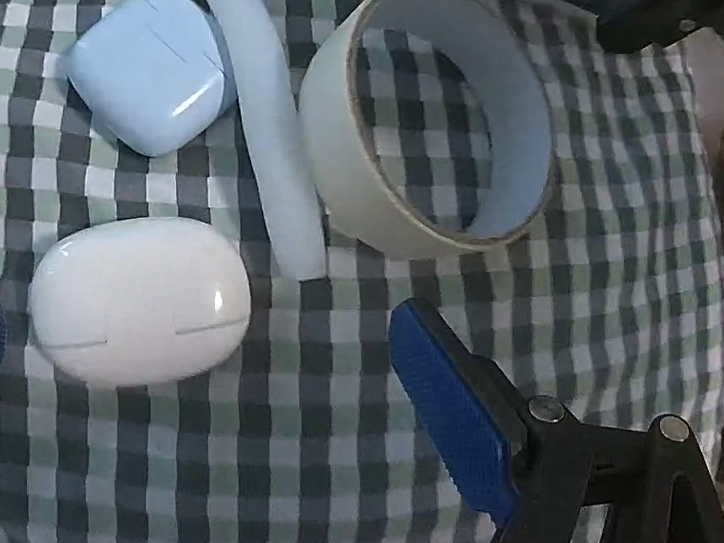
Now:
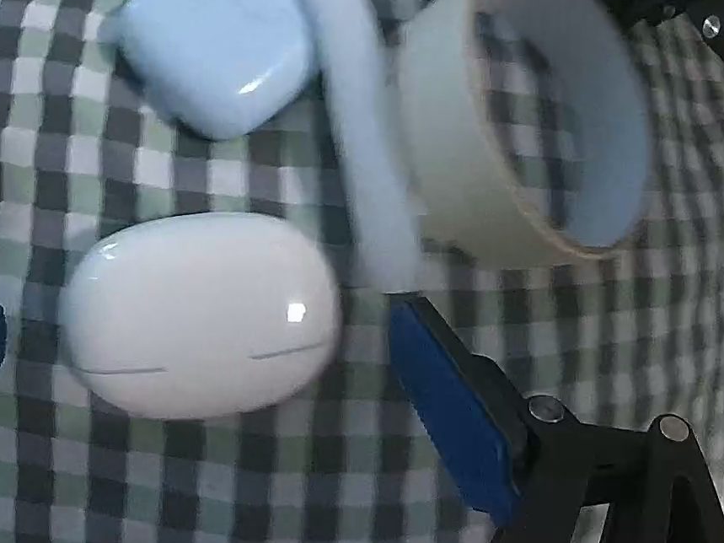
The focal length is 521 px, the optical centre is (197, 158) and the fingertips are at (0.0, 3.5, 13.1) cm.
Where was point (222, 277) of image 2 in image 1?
[151, 268]
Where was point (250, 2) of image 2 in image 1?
[179, 38]
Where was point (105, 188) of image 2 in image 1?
[61, 200]
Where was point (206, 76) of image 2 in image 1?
[142, 103]
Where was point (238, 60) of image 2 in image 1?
[169, 88]
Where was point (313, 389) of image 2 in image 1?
[236, 363]
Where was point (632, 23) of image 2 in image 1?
[556, 29]
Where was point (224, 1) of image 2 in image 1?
[157, 38]
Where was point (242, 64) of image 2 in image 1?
[172, 92]
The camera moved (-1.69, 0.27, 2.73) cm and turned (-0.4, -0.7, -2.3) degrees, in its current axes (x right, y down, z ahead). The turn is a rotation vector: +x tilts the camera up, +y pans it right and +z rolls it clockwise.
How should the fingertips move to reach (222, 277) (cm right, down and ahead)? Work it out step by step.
In image 1: (151, 268)
Lens distortion: small
Without the rotation = (151, 268) rotated by (0.4, 0.7, 2.3) degrees = (153, 262)
Parallax in x = 153 − 222 = -69 px
Pixels from centre = 153 − 197 = -44 px
Depth = (focal length × move right − pixels from centre × move ahead) / parallax = (521 × (-1.69) − (-44) × 2.73) / (-69) = (-880.49 − (-120.12)) / (-69) = -760.37 / (-69) = 11.0 cm
Right of the camera = (x − centre x) × depth / focal length = (222 − 197) × 11.0 / 521 = 0.5 cm
Down from the camera = (y − centre y) × depth / focal length = (277 − 158) × 11.0 / 521 = 2.5 cm
Offset = (right, down, depth) − fingertips = (0.5, 2.5, 11.0) − (0.0, 3.5, 13.1) = (0.5, -1.0, -2.1) cm
Is that point where the fingertips would close? maybe
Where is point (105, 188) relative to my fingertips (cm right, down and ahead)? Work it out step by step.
In image 1: (61, 200)
Lens distortion: too large to triangulate
Estimated depth ≈ 13.0 cm
Right of the camera = (x − centre x) × depth / focal length = (105 − 197) × 13.0 / 521 = -2.3 cm
Down from the camera = (y − centre y) × depth / focal length = (188 − 158) × 13.0 / 521 = 0.7 cm
Offset = (right, down, depth) − fingertips = (-2.3, 0.7, 13.0) − (0.0, 3.5, 13.1) = (-2.3, -2.8, -0.1) cm
Is that point where the fingertips would close? no
